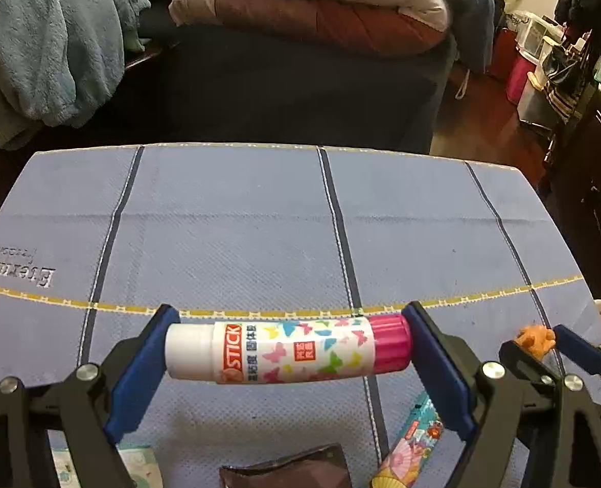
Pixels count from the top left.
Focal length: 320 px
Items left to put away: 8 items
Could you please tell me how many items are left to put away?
8 items
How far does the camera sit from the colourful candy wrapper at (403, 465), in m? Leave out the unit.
0.126
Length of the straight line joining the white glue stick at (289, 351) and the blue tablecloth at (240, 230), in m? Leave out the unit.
0.128
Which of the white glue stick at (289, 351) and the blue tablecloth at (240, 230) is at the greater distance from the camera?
blue tablecloth
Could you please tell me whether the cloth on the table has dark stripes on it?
Yes, the cloth has dark stripes running across it.
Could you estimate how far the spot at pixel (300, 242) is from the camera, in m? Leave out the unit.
0.213
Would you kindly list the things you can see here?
I can see a glue stick, a colourful wrapper, a dark brown packet, a small orange object, a blue-grey tablecloth, a fluffy blue-grey fabric and some gripper fingers.
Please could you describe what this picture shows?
A gripper's fingers are on either side of a glue stick with a butterfly pattern, above a table covered with a striped blue-grey cloth where a few small items lie.
